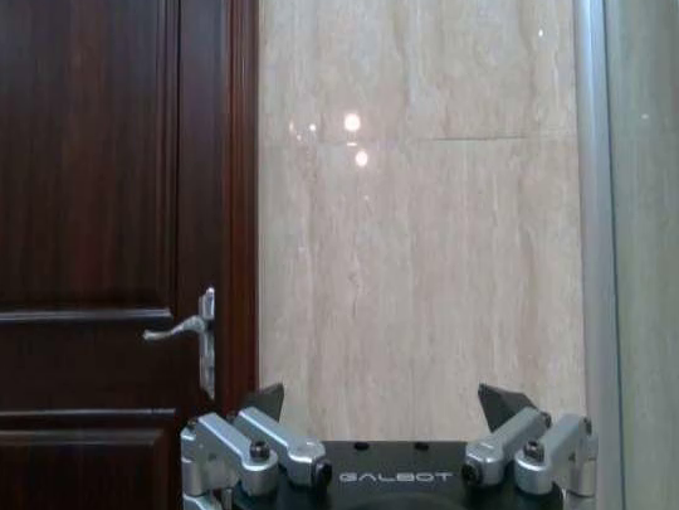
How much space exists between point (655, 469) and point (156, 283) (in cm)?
86.0

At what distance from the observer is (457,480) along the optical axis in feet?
0.42

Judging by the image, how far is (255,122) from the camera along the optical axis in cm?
66.4

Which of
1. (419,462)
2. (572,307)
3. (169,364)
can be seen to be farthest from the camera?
(169,364)

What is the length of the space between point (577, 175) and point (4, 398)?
1068 mm

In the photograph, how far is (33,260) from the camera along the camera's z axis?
813mm

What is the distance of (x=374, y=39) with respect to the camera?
0.67 metres

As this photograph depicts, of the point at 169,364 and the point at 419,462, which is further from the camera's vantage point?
the point at 169,364

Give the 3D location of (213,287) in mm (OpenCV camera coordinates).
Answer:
(-232, 45, 772)

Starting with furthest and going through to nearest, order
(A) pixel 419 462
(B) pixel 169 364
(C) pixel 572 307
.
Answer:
(B) pixel 169 364, (C) pixel 572 307, (A) pixel 419 462

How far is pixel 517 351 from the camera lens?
0.62m

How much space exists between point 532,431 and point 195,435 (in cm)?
12.4

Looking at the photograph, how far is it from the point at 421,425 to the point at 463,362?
0.321 feet

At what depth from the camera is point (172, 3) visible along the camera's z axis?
0.81 meters

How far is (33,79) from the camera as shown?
83.4 cm

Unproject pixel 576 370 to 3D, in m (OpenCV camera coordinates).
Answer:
(0.368, 0.134, 0.609)

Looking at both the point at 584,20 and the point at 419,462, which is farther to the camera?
the point at 584,20

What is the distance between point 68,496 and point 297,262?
56.2cm

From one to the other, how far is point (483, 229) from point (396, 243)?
0.452 feet

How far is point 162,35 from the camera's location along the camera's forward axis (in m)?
0.81

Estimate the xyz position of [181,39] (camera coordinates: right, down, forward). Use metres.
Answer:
(-0.302, -0.311, 0.806)

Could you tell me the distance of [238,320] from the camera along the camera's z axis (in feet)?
2.11
